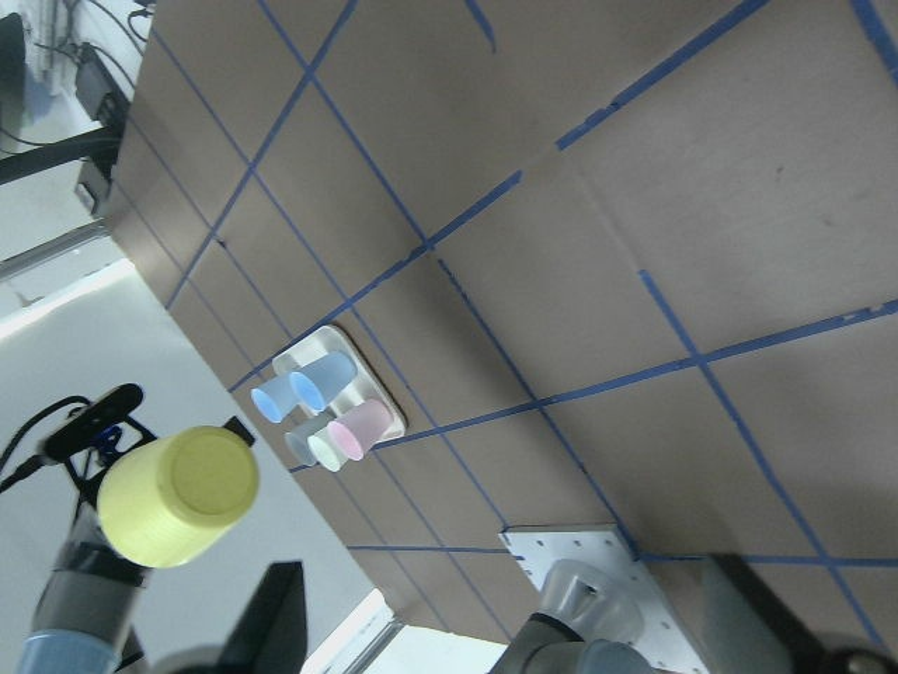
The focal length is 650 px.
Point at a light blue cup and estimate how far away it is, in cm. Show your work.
Pixel: (316, 382)
Edge pixels: (299, 398), (343, 354)
Apparent span = √((343 − 299)² + (398 − 354)²) = 62 px
Physical span ≈ 10.0 cm
Distance = focal length × physical span / apparent span = 650 × 10.0 / 62 = 104.8 cm
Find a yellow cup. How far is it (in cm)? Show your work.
Pixel: (173, 494)
Edge pixels: (104, 534), (253, 459)
Apparent span = √((253 − 104)² + (534 − 459)²) = 167 px
Physical span ≈ 11.6 cm
Distance = focal length × physical span / apparent span = 650 × 11.6 / 167 = 45.1 cm
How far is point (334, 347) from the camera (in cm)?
107.1
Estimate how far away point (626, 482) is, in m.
0.783
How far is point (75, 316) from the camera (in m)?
2.475
